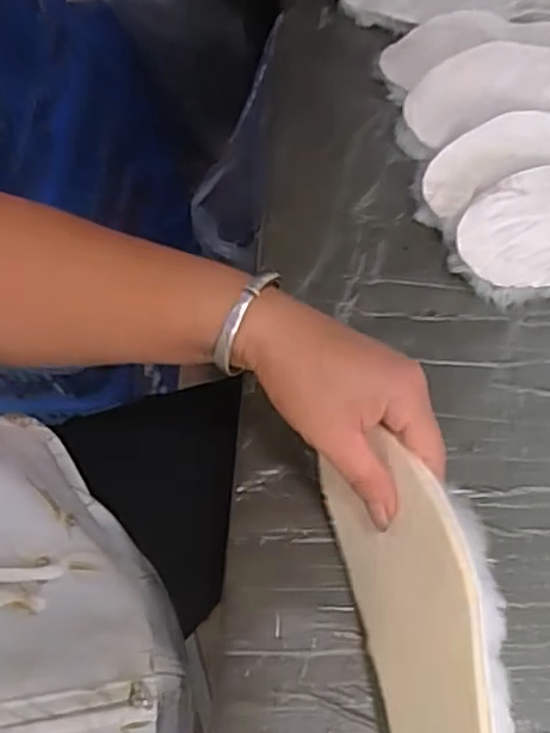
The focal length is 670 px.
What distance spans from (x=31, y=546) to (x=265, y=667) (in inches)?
6.02

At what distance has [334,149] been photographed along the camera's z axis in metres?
0.549

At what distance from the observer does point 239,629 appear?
0.376 m

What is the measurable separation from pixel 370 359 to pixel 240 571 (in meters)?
0.155

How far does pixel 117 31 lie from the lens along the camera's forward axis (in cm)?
92.6

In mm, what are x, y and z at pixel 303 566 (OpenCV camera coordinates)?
(20, 121, 391)

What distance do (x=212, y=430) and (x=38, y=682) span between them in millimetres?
264

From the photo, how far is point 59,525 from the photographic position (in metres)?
0.303

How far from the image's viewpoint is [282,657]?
366 millimetres

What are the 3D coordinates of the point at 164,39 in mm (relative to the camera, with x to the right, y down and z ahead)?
(-128, -414, 959)

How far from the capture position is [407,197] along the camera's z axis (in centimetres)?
52.2

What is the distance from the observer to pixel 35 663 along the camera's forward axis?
0.850ft

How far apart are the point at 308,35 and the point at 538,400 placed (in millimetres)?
386

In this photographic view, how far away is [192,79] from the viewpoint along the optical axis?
96.3cm

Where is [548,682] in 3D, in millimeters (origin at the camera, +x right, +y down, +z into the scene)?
(158, 184, 346)

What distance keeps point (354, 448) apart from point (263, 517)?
0.107 metres

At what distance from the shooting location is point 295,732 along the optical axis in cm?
34.7
